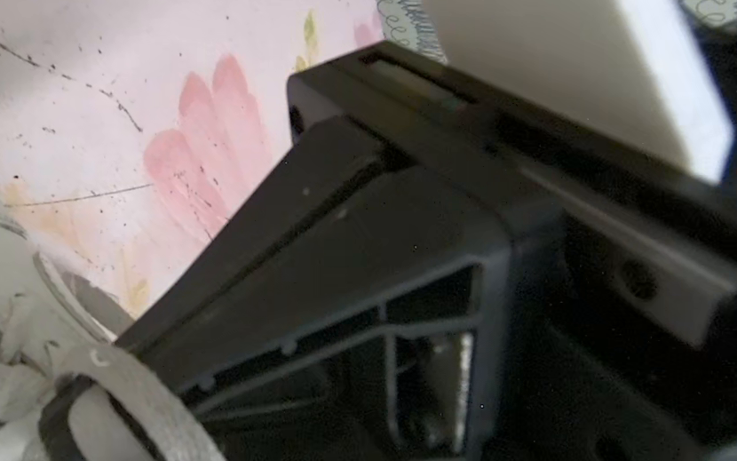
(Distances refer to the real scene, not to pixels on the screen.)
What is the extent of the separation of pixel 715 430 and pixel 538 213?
3.4cm

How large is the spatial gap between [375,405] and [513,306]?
0.106 feet

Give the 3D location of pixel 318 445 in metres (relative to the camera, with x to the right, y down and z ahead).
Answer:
(-0.010, 0.040, 0.121)

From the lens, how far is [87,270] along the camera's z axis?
23.2 centimetres

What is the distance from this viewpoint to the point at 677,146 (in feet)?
0.345

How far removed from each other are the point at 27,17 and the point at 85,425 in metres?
0.182

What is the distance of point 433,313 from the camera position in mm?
100

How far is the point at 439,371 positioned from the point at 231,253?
0.132ft

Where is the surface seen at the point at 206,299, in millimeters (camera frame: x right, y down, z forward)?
(-28, 11, 102)

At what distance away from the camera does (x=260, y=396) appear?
4.81 inches

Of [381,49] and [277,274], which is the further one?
[381,49]

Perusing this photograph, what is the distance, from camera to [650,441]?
102 mm

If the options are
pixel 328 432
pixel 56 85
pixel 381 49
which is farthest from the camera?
pixel 56 85

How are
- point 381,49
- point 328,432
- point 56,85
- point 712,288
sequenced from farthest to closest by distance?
point 56,85 → point 381,49 → point 328,432 → point 712,288

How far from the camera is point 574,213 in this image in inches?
4.09

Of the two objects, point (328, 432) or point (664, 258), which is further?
point (328, 432)

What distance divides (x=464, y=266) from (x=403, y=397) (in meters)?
0.032

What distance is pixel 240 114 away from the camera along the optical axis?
0.339 meters

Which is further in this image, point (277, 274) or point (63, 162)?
point (63, 162)

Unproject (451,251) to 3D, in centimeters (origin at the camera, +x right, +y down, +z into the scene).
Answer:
(1.1, 0.3, 9.5)

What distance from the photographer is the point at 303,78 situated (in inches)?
5.42

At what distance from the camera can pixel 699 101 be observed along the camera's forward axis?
4.02 inches

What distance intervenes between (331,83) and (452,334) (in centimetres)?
5.8
